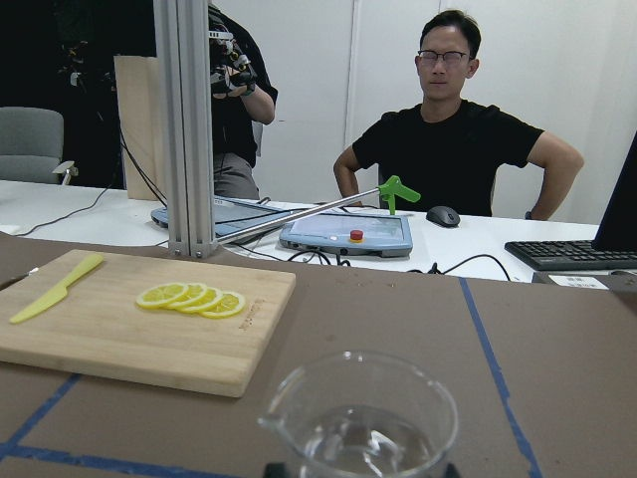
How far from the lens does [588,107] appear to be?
7.610 feet

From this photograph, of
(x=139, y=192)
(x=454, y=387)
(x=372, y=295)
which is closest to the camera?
(x=454, y=387)

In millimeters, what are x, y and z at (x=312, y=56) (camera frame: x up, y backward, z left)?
(940, -2390, 40)

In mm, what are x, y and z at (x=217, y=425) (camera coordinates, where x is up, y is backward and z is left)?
(-154, -377, 84)

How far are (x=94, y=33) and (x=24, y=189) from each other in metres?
0.528

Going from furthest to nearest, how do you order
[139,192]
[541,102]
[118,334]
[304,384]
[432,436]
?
1. [541,102]
2. [139,192]
3. [118,334]
4. [304,384]
5. [432,436]

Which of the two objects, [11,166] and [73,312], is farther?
[11,166]

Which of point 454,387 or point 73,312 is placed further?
point 73,312

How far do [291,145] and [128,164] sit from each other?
1335mm

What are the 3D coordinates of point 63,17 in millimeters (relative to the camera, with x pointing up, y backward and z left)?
(582, -1213, 679)

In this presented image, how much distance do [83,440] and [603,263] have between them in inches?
40.14

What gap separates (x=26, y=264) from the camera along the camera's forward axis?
652 mm

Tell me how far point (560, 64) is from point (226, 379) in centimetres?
247.0

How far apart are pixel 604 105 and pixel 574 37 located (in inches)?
14.36

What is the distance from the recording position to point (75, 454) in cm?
34.2

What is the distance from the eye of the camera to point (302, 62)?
7.894 ft

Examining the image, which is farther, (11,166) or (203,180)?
(11,166)

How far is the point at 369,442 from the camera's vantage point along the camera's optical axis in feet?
0.602

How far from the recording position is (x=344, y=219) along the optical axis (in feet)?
3.780

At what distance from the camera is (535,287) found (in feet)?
2.145

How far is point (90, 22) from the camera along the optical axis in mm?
1206

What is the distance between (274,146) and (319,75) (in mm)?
457

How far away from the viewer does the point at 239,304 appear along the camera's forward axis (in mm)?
525
